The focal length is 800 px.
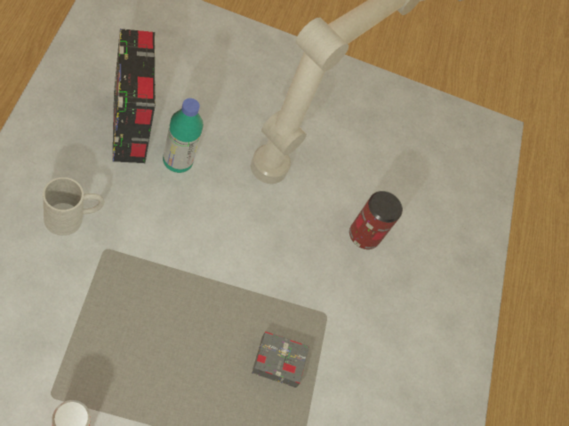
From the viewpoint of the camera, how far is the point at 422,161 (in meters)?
1.675

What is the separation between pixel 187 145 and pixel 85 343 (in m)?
0.390

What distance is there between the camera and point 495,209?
5.450 ft

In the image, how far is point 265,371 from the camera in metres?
1.344

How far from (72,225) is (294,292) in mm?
412

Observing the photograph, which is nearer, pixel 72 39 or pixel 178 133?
pixel 178 133

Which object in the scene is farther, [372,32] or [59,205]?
[372,32]

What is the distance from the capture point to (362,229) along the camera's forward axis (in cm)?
148.9

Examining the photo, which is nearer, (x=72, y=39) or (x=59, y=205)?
(x=59, y=205)

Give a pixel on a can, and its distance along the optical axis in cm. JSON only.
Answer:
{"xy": [375, 219], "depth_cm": 144.1}

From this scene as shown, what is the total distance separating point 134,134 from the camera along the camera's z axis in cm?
142.3

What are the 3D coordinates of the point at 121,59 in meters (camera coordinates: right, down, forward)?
(-0.281, -0.264, 1.375)

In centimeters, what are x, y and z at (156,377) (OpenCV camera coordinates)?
(-21.3, 27.3, 132.4)

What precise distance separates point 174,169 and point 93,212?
182 millimetres

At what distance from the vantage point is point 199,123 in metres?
1.415

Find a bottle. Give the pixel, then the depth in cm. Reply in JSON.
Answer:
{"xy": [183, 137], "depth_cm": 141.5}

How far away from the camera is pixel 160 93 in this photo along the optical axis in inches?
62.87

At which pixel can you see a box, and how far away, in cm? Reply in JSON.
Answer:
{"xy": [133, 96], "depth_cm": 134.6}

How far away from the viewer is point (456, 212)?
1634 millimetres

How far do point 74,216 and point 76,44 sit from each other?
16.84 inches
